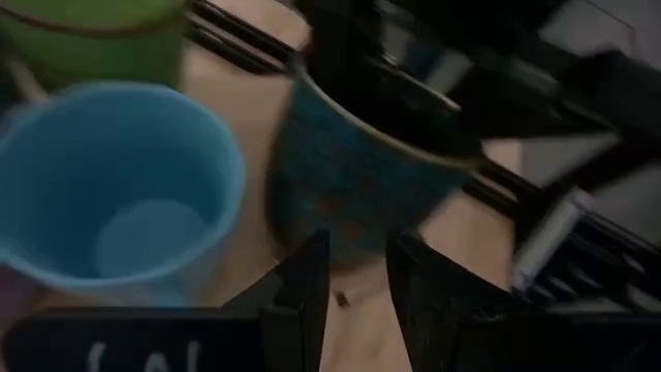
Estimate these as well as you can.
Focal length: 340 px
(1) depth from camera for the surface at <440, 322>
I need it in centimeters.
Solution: 6.7cm.
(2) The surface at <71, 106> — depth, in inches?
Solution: 5.4in.
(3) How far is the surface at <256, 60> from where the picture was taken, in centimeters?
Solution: 49.6cm.
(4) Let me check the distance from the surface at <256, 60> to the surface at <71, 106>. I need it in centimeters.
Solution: 39.1cm.
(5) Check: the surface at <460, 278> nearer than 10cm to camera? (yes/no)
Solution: Yes.
